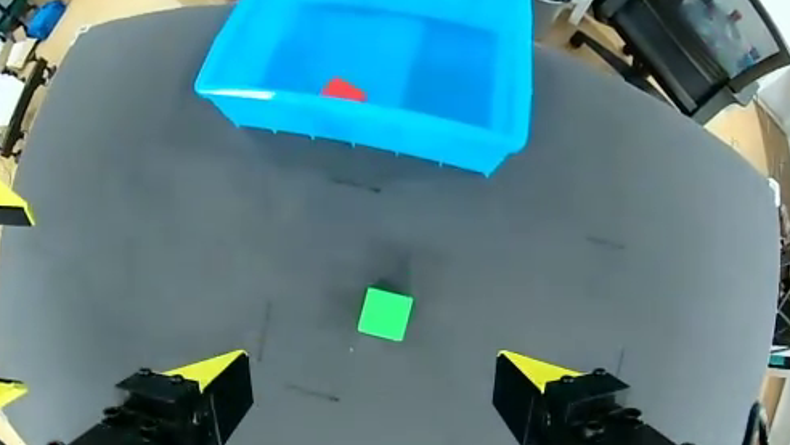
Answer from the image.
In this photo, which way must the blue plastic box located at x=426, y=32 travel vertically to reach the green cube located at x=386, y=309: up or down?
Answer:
down
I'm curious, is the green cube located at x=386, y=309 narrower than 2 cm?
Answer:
no
